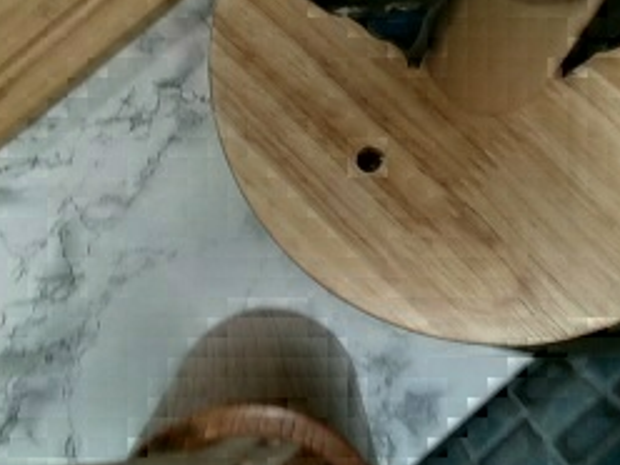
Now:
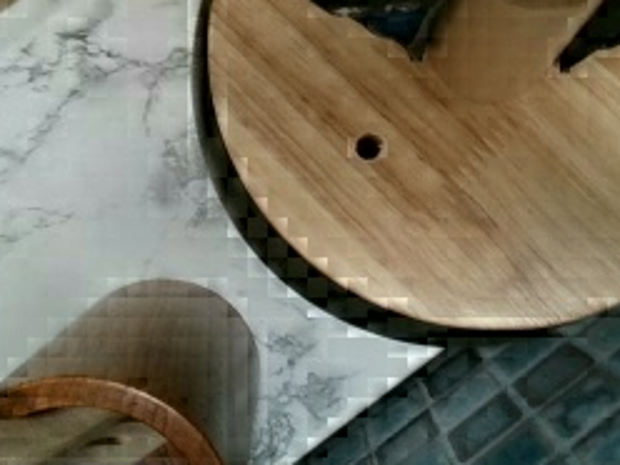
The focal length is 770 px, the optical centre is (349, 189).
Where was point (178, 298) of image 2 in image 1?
[286, 326]
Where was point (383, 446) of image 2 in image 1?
[486, 457]
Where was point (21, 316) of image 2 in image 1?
[132, 352]
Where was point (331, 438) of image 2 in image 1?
[429, 458]
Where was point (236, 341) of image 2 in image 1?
[338, 364]
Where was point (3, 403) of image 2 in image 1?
[175, 435]
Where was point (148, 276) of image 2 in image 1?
[249, 307]
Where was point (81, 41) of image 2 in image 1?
[176, 89]
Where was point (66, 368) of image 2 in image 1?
[226, 396]
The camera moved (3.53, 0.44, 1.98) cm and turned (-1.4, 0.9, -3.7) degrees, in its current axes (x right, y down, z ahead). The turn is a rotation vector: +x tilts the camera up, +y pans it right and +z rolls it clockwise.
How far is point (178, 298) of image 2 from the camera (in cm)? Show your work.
Same point in image 1: (286, 326)
Lens distortion: small
Corrected for the turn = (286, 326) rotated by (1.4, -0.9, 3.7) degrees = (266, 302)
Shift in x = 266 - 178 = 88 px
Pixels from centre = 266 - 349 = -83 px
Depth = (focal length * move right - pixels from centre * move ahead) / shift = (770 * 3.53 - (-83) * 1.98) / 88 = (2718.1 - (-164.34)) / 88 = 2882.44 / 88 = 32.8 cm
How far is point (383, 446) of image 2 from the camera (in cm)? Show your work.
Same point in image 1: (486, 457)
Lens distortion: small
Corrected for the turn = (486, 457) rotated by (1.4, -0.9, 3.7) degrees = (456, 443)
Shift in x = 456 - 383 = 73 px
Pixels from centre = 456 - 349 = 107 px
Depth = (focal length * move right - pixels from centre * move ahead) / shift = (770 * 3.53 - 107 * 1.98) / 73 = (2718.1 - 211.86) / 73 = 2506.24 / 73 = 34.3 cm
